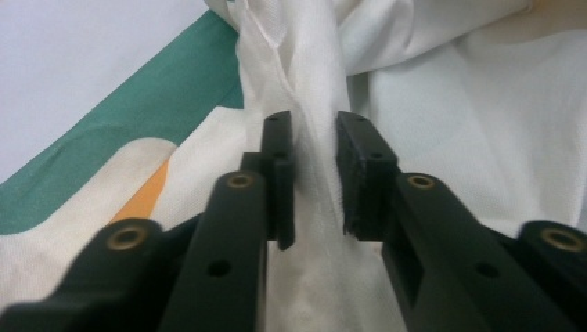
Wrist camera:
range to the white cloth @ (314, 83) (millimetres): 110
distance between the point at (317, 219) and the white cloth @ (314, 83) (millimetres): 49
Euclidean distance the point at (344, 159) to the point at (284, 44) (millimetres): 62
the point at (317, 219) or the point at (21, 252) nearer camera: point at (317, 219)
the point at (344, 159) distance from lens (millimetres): 93
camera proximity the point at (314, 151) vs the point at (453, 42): point at (314, 151)
